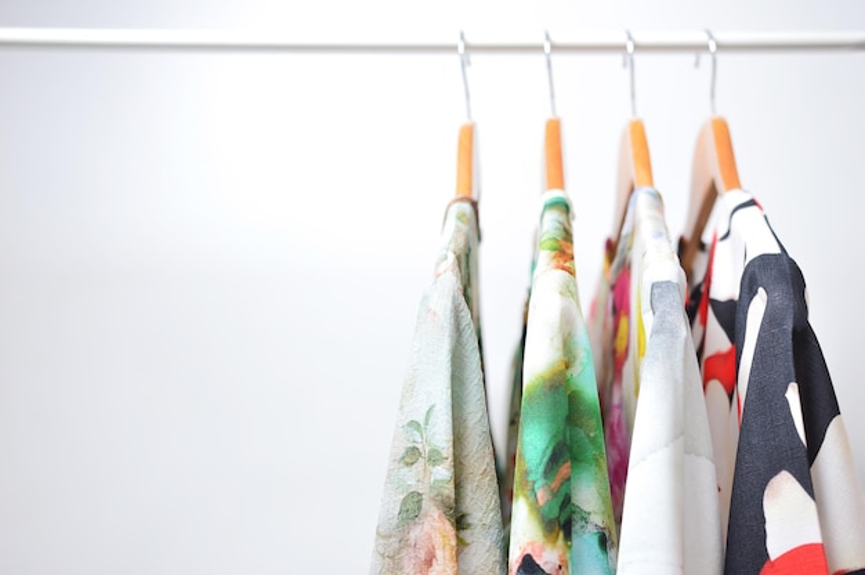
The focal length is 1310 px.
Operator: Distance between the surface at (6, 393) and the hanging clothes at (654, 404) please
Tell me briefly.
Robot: About 30.6 in.
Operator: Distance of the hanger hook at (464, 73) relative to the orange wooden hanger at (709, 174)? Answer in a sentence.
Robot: It comes to 8.6 in.
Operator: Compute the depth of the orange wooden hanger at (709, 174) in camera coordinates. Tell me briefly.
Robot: Approximately 42.5 in.
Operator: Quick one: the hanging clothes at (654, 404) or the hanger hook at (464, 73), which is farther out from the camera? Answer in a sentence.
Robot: It would be the hanger hook.
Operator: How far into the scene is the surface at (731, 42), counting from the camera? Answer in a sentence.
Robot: It's 41.7 in away.
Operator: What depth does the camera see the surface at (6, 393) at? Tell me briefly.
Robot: 53.4 in.
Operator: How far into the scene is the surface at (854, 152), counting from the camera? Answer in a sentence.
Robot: The camera is 55.0 in from the surface at (854, 152).
